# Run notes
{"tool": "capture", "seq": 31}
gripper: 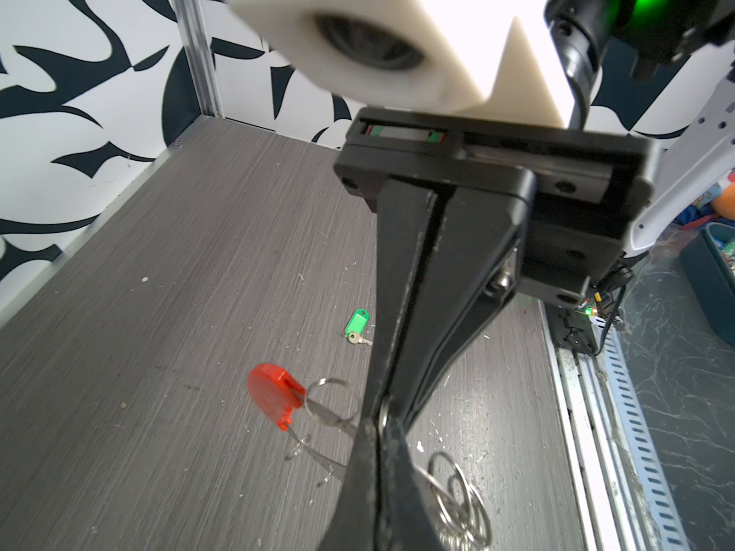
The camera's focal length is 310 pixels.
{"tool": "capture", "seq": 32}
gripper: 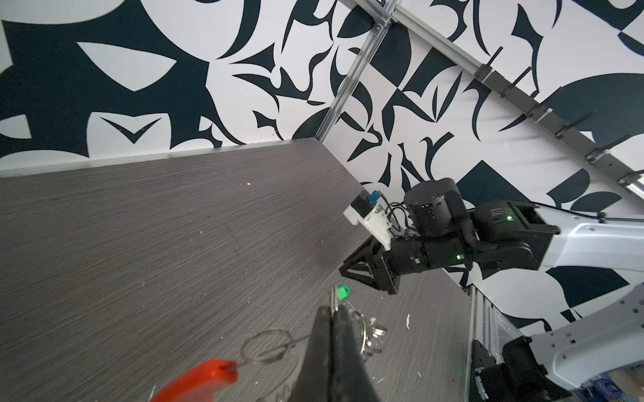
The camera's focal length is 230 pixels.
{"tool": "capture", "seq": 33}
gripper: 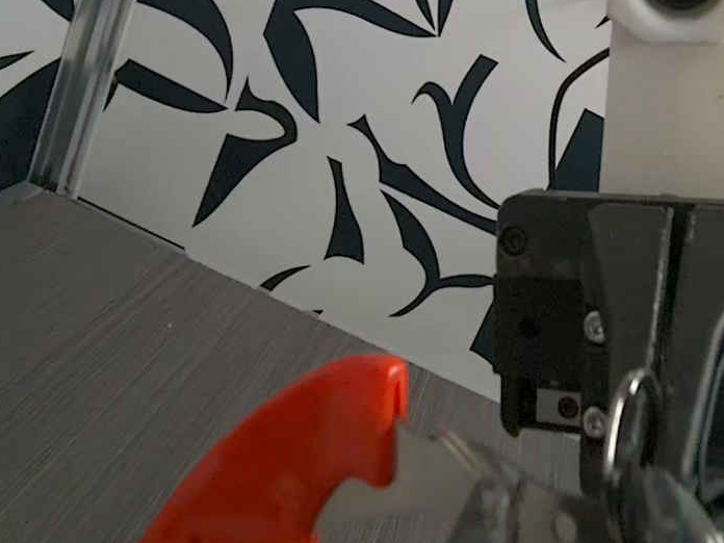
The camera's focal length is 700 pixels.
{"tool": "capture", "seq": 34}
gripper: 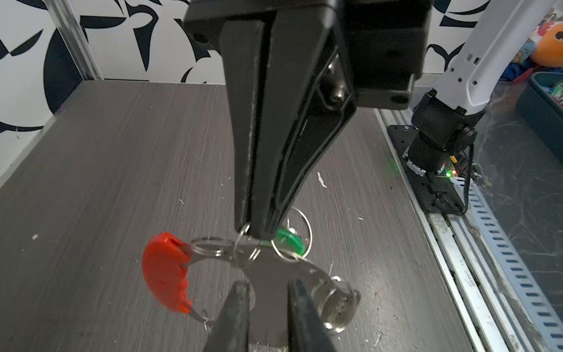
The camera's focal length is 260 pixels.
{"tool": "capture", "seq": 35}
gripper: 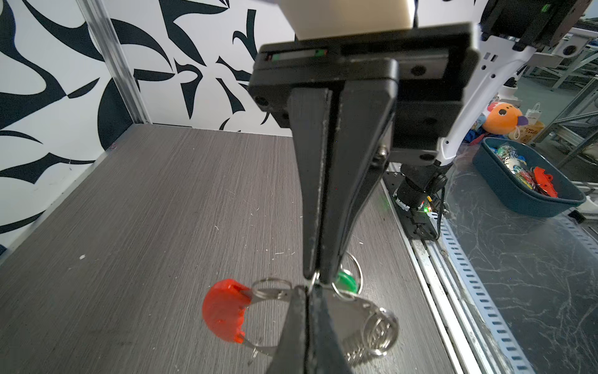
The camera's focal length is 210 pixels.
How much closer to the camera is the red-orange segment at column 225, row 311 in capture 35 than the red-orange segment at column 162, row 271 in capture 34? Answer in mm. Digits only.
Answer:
28
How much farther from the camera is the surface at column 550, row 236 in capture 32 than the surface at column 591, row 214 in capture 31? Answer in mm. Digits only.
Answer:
174
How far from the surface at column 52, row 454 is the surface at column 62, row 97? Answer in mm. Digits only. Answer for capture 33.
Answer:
375
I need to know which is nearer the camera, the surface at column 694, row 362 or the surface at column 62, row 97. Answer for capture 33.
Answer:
surface at column 694, row 362
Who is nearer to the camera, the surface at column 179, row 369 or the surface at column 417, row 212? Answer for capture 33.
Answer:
surface at column 179, row 369
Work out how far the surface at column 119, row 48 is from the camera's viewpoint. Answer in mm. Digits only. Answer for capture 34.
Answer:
626
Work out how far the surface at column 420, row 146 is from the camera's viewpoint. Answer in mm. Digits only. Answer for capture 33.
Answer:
741
